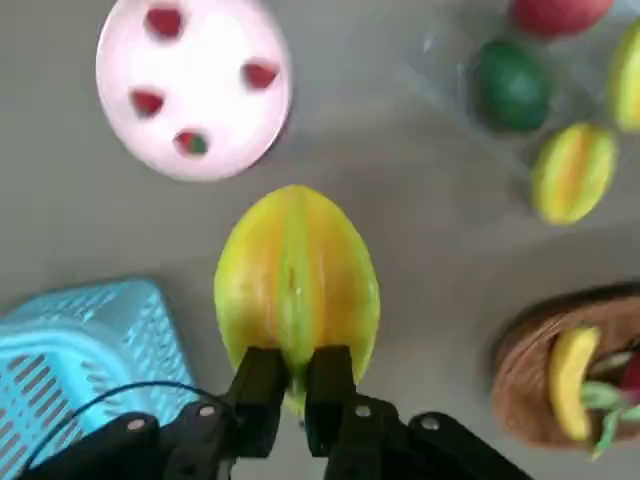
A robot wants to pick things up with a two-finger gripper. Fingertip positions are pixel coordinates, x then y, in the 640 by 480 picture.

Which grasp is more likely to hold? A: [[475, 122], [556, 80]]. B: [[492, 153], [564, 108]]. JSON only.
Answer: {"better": "A", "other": "slips"}

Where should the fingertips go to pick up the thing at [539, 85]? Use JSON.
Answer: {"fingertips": [[501, 134], [524, 39]]}

